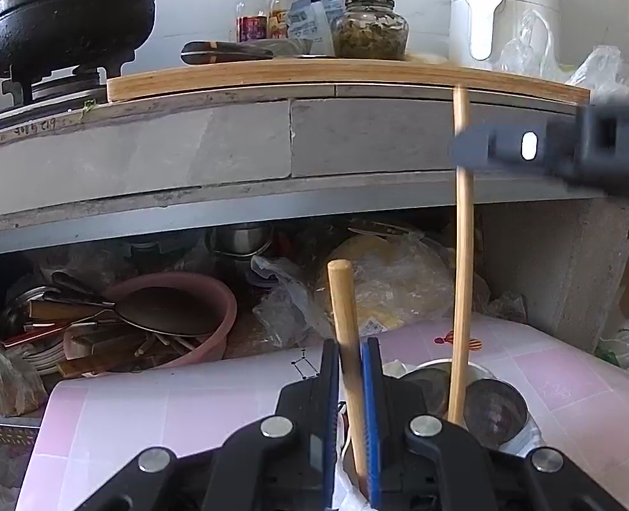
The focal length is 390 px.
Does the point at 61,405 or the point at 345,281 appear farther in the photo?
the point at 61,405

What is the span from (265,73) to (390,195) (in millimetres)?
156

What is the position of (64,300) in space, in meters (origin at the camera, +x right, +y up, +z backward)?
(-0.412, -0.073, -0.548)

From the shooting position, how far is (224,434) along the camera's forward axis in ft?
1.136

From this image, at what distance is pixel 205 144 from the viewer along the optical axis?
0.851 feet

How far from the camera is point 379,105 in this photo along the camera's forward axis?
0.268 meters

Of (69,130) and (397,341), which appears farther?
(397,341)

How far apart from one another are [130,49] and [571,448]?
72.6 centimetres

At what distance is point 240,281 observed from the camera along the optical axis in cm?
70.1

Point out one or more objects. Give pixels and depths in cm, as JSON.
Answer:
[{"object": "pink-checked counter", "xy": [604, 424], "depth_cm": 30.8}, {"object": "metal utensil cup", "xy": [495, 405], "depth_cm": 16.4}, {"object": "wooden chopstick", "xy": [351, 360], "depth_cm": 12.1}]

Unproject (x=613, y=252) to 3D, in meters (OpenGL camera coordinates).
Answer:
(0.434, 0.004, -0.453)

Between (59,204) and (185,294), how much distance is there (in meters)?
0.383

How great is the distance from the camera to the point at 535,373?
398 mm

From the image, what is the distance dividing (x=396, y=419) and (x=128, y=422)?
1.201 feet

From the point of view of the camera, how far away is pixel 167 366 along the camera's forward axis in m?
0.445

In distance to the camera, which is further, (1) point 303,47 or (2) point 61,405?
(1) point 303,47

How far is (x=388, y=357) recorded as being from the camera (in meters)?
0.443

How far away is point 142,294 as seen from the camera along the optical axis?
0.593 meters
